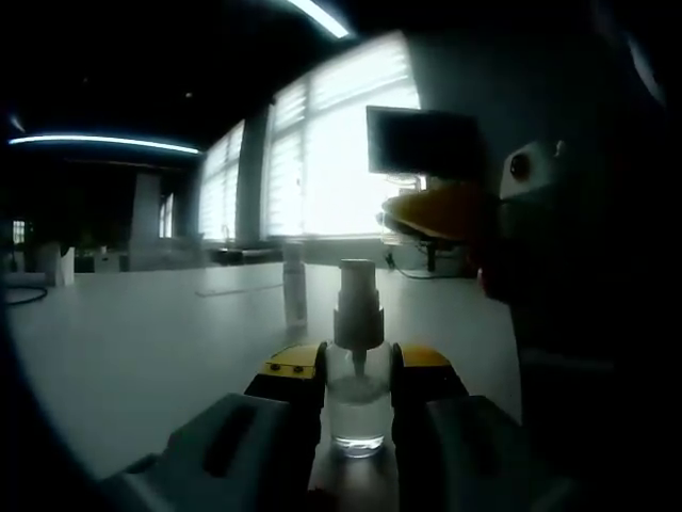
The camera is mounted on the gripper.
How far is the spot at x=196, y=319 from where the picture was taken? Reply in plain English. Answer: Maybe 0.29 m.
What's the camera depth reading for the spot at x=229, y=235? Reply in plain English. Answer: It's roughly 2.82 m from the lens.
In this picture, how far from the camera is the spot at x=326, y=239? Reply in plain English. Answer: Looks like 1.78 m.
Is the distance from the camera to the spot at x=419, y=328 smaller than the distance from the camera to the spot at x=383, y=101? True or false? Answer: true
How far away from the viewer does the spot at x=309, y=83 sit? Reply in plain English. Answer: I'd estimate 1.99 m.
